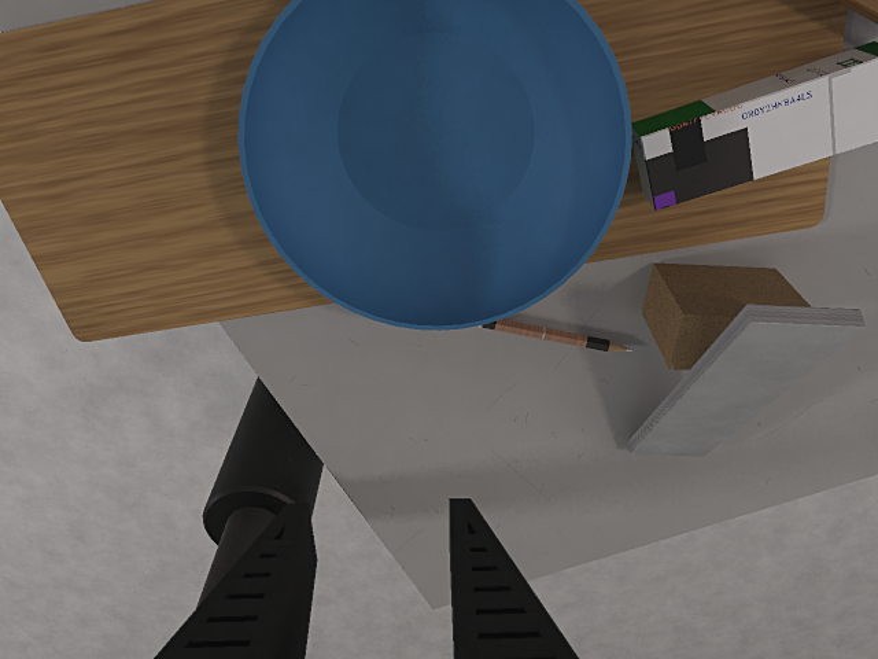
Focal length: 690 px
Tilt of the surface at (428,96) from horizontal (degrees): 0
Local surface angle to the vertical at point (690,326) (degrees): 90
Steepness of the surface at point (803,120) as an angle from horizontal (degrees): 0
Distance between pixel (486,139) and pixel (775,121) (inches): 7
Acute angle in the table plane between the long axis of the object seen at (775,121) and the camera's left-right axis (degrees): 19
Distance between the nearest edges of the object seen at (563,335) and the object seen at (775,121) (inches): 4
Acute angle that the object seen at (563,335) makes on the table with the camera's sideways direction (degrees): 12
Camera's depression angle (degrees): 59
